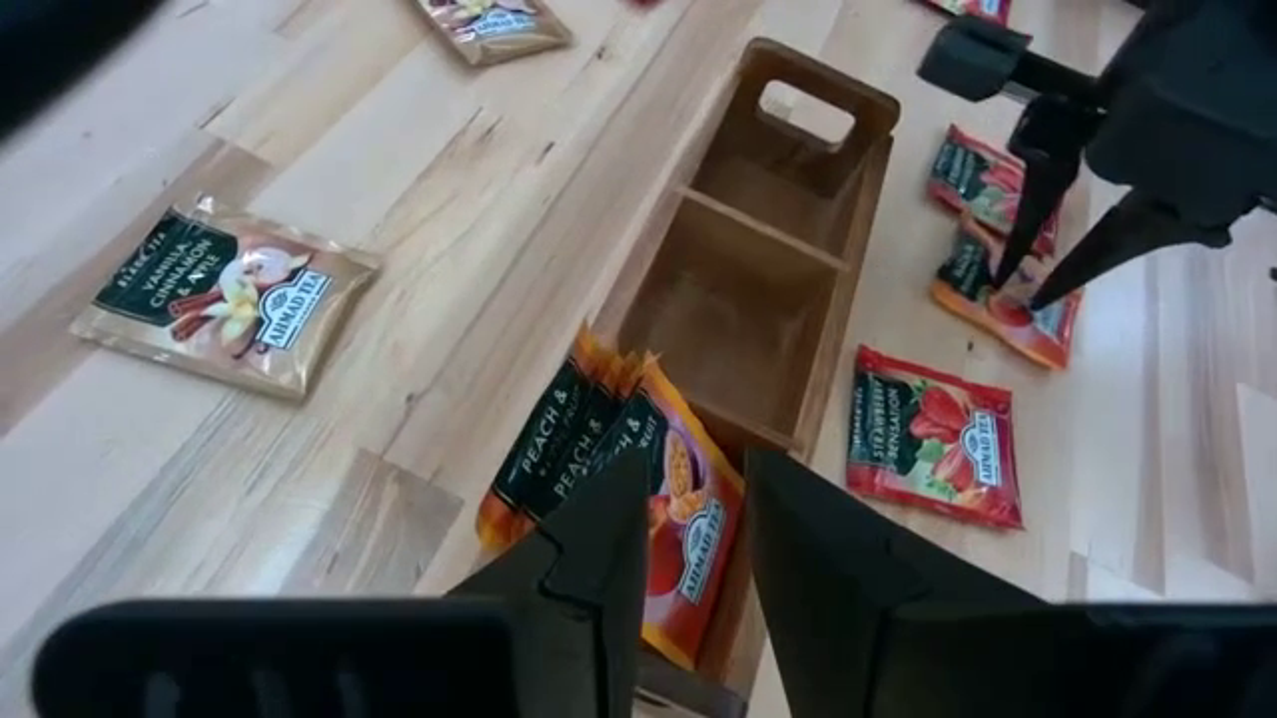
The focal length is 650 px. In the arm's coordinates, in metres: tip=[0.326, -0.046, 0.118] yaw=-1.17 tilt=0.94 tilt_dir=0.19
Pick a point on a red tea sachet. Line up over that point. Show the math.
Red tea sachet: at (1034, 332)
Going straight down, the gripper lands at: (575, 613)
Offset right in the image ≈ 0.212 m
Offset up in the image ≈ 0.134 m
Image right, in the arm's axes = (cos(yaw), sin(yaw)) = (cos(-1.17), sin(-1.17)) = (0.390, -0.921)
Image up, in the arm's axes = (-sin(yaw), cos(yaw)) = (0.921, 0.390)
Move = offset right × image right + offset up × image up = 0.212 × (0.390, -0.921) + 0.134 × (0.921, 0.390) = (0.206, -0.143) m
Goal = tip + move = (0.326, -0.046) + (0.206, -0.143) = (0.532, -0.189) m
Distance to move = √(0.206² + (-0.143)²) = 0.251 m
Lined up before the move (within 0.02 m)? 0.251 ≥ 0.02, so no
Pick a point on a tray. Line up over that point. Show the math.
Tray: at (733, 290)
Going straight down, the gripper lands at: (575, 613)
Offset right in the image ≈ 0.054 m
Offset up in the image ≈ 0.123 m
Image right, in the arm's axes = (cos(yaw), sin(yaw)) = (cos(-1.17), sin(-1.17)) = (0.390, -0.921)
Image up, in the arm's axes = (-sin(yaw), cos(yaw)) = (0.921, 0.390)
Move = offset right × image right + offset up × image up = 0.054 × (0.390, -0.921) + 0.123 × (0.921, 0.390) = (0.134, -0.002) m
Goal = tip + move = (0.326, -0.046) + (0.134, -0.002) = (0.460, -0.048) m
Distance to move = √(0.134² + (-0.002)²) = 0.134 m
Lined up before the move (within 0.02 m)? 0.134 ≥ 0.02, so no
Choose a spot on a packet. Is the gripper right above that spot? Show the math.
Packet: at (932, 447)
Going straight down, the gripper lands at: (575, 613)
Offset right in the image ≈ 0.142 m
Offset up in the image ≈ 0.068 m
Image right, in the arm's axes = (cos(yaw), sin(yaw)) = (cos(-1.17), sin(-1.17)) = (0.390, -0.921)
Image up, in the arm's axes = (-sin(yaw), cos(yaw)) = (0.921, 0.390)
Move = offset right × image right + offset up × image up = 0.142 × (0.390, -0.921) + 0.068 × (0.921, 0.390) = (0.118, -0.104) m
Goal = tip + move = (0.326, -0.046) + (0.118, -0.104) = (0.444, -0.150) m
Distance to move = √(0.118² + (-0.104)²) = 0.157 m
Lined up (within 0.02 m)? 0.157 ≥ 0.02, so no
